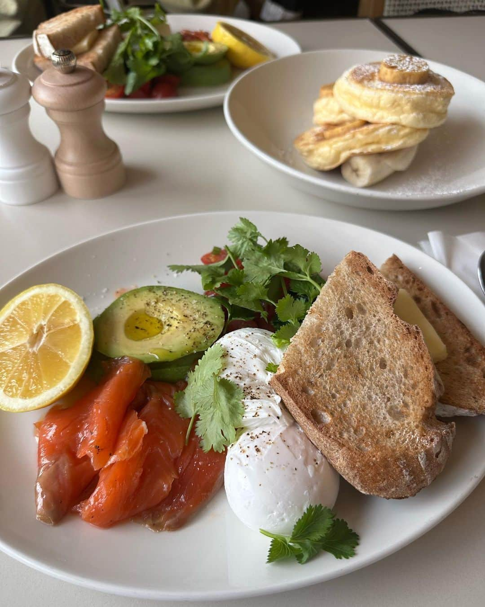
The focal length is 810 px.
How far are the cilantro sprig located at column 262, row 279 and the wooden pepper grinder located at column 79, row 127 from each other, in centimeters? 18.7 cm
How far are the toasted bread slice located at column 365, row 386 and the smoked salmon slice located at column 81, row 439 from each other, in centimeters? 14.8 cm
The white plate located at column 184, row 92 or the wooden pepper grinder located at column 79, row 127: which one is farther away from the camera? The white plate
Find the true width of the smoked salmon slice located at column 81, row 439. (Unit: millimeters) 38 mm
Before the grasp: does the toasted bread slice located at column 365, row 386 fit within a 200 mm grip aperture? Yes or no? Yes
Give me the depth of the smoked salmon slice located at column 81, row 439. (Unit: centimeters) 41.5 cm
